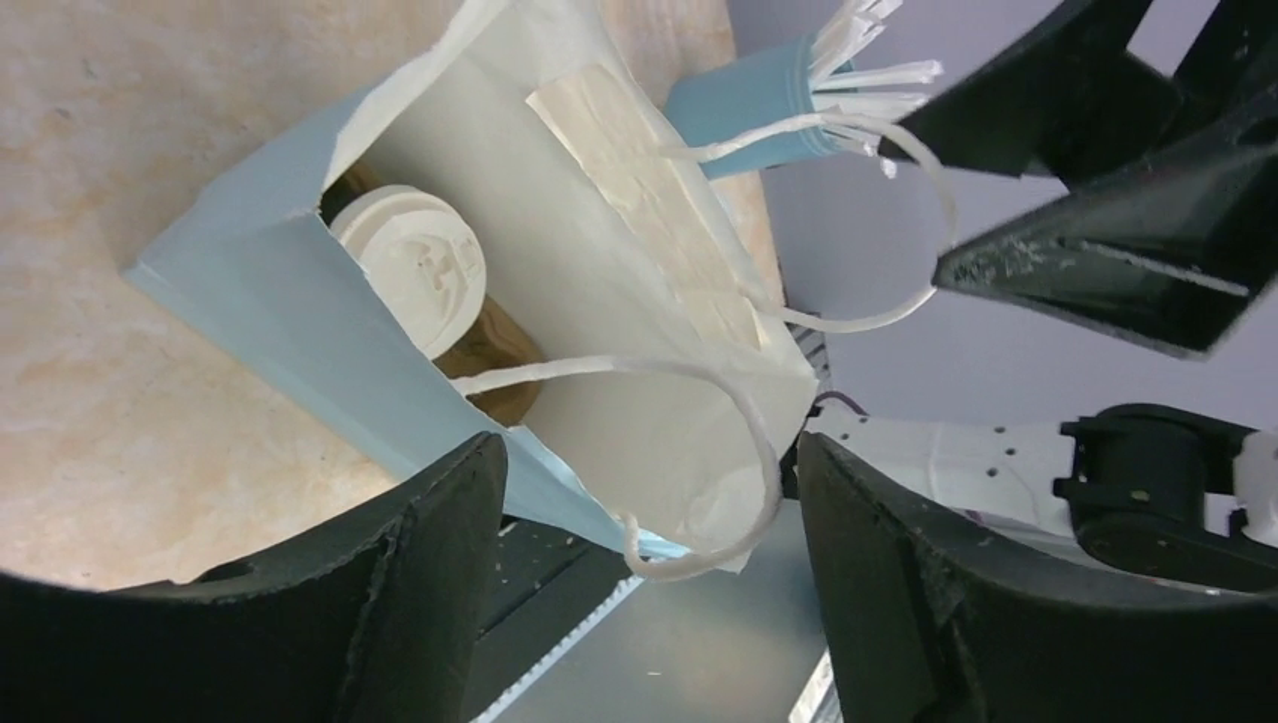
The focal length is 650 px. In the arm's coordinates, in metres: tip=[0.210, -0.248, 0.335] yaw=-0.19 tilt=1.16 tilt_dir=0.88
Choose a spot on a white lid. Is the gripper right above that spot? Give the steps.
White lid: at (401, 229)
Going straight down, the gripper lands at: (224, 421)
Offset right in the picture: about 0.029 m
Offset up in the picture: about 0.089 m
Picture right, in the arm's axes = (cos(yaw), sin(yaw)) = (cos(-0.19), sin(-0.19)) = (0.982, -0.189)
Picture up, in the arm's axes = (-sin(yaw), cos(yaw)) = (0.189, 0.982)
Move = offset right * picture right + offset up * picture up = 0.029 * (0.982, -0.189) + 0.089 * (0.189, 0.982) = (0.045, 0.082) m
New position = tip + move = (0.210, -0.248) + (0.045, 0.082) = (0.255, -0.166) m
Distance to move = sqrt(0.045^2 + 0.082^2) = 0.094 m
Lined up (within 0.02 m)? 0.094 >= 0.02, so no
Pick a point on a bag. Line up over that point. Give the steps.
Bag: at (623, 277)
Going straight down, the gripper lands at: (224, 421)
Offset right in the picture: about 0.116 m
Offset up in the picture: about 0.072 m
Picture right, in the arm's axes = (cos(yaw), sin(yaw)) = (cos(-0.19), sin(-0.19)) = (0.982, -0.189)
Picture up, in the arm's axes = (-sin(yaw), cos(yaw)) = (0.189, 0.982)
Move = offset right * picture right + offset up * picture up = 0.116 * (0.982, -0.189) + 0.072 * (0.189, 0.982) = (0.128, 0.049) m
New position = tip + move = (0.210, -0.248) + (0.128, 0.049) = (0.338, -0.199) m
Distance to move = sqrt(0.128^2 + 0.049^2) = 0.137 m
Lined up to begin with (within 0.02 m)? 0.137 >= 0.02, so no
